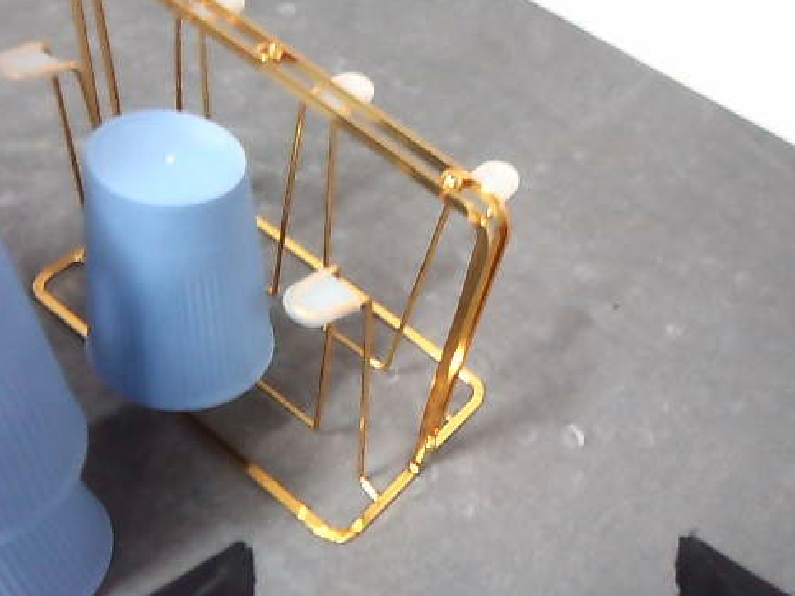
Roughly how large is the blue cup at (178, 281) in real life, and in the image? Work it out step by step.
Physical size ≈ 12.3 cm
Opposite edges: (175, 112), (181, 408)
Size in the image = √((181 - 175)² + (408 - 112)²) = 296 px
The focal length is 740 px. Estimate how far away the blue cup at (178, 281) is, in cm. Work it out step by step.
Depth = focal length · physical size / size in the image = 740 · 12.3 / 296 = 30.8 cm
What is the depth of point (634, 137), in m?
0.609
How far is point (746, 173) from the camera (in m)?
0.610
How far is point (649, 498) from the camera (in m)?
0.410
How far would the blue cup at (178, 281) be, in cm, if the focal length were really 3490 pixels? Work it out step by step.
Depth = focal length · physical size / size in the image = 3490 · 12.3 / 296 = 145.0 cm
